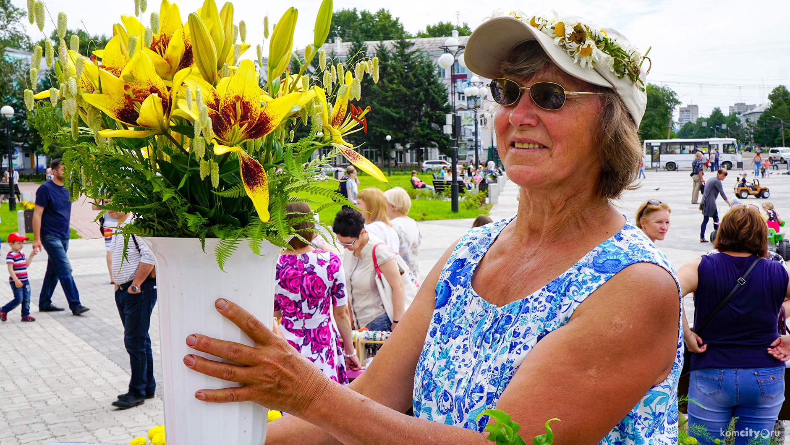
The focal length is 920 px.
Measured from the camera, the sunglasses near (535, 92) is 1.26 m away.
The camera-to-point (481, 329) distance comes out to 1.25 m.
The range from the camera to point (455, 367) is 1.25 m.
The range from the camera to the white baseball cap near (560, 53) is 1.23 m.
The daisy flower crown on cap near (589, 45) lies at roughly 1.22 m from the camera.
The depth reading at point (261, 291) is 1.16 m.
